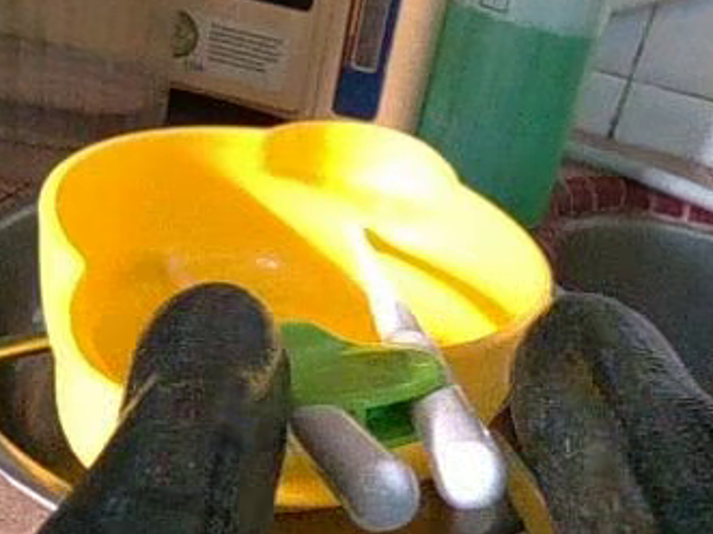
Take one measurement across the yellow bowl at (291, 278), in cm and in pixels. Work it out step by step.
True span: about 10.6 cm
Edge pixels: (44, 306), (539, 250)
Span in pixels = sqrt((539 - 44)^2 + (306 - 250)^2) = 498 px
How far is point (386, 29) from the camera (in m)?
0.329
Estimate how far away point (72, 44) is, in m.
0.300
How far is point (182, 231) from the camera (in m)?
0.220
